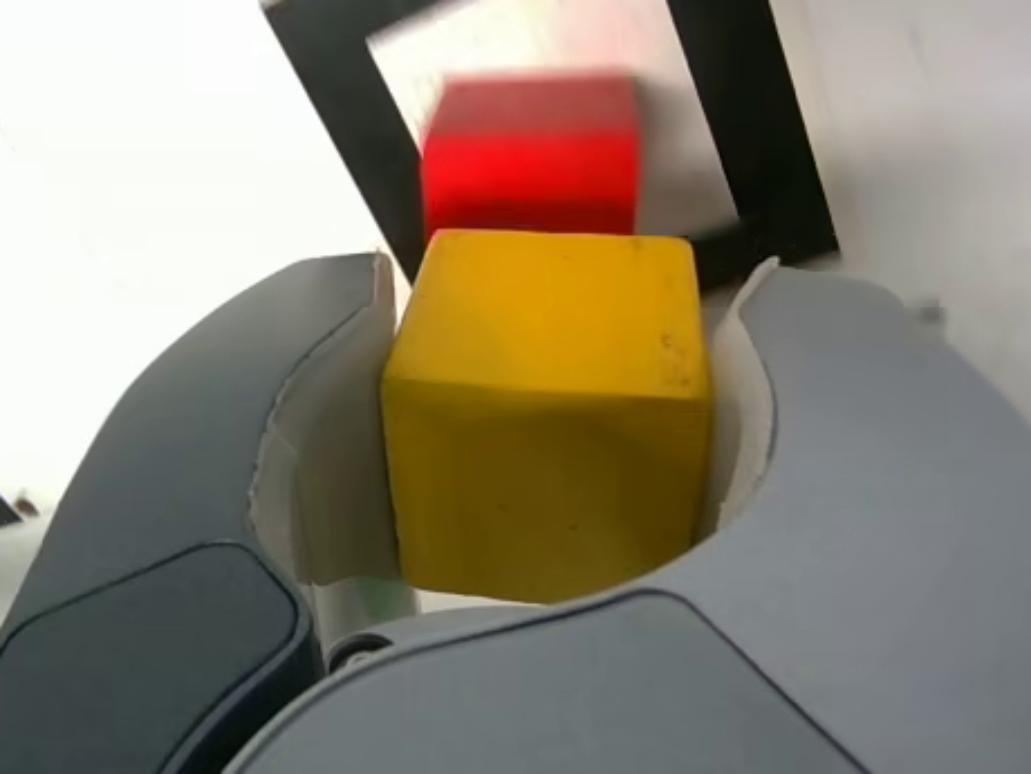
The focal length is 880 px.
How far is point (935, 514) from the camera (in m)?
0.07
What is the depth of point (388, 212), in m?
0.22
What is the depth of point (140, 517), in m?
0.08
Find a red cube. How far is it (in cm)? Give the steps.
Pixel: (532, 160)
Endpoints: (420, 152), (641, 149)
Apparent size = √((641 − 420)² + (152 − 149)²) = 221 px
True size ≈ 4.0 cm
Distance = focal length × true size / apparent size = 880 × 4.0 / 221 = 15.9 cm
